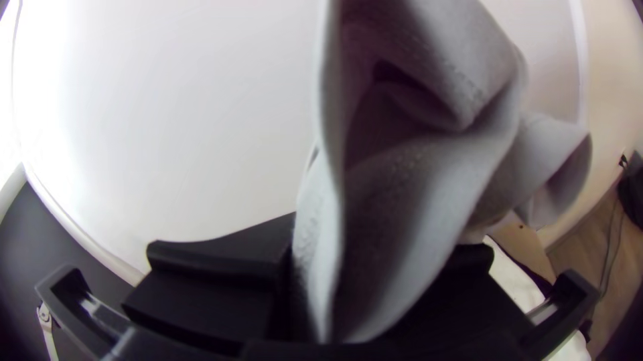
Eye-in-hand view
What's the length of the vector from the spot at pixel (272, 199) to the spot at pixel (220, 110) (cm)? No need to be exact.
19 centimeters
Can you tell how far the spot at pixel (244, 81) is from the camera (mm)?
275 millimeters
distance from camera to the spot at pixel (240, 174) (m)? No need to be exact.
0.37 meters
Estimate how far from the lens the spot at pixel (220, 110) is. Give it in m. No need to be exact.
0.30 meters
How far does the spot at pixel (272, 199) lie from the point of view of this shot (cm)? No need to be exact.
41 centimeters
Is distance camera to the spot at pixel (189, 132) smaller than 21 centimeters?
no
